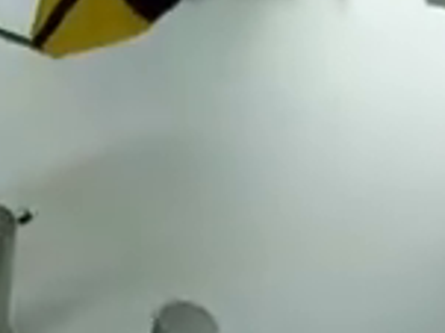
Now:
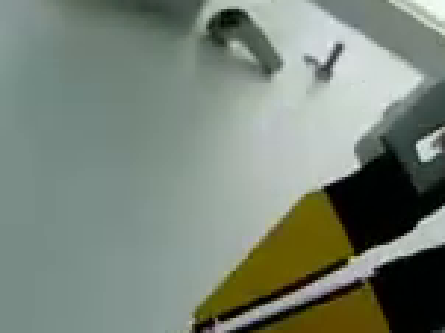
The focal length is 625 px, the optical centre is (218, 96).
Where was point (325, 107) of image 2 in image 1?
[352, 7]
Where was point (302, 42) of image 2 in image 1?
out of view
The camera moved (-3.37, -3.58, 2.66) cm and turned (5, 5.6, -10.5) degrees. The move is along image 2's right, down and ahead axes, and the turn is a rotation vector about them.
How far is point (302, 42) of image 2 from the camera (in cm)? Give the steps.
Same point in image 1: out of view, so can't triangulate
Depth ≈ 125.7 cm
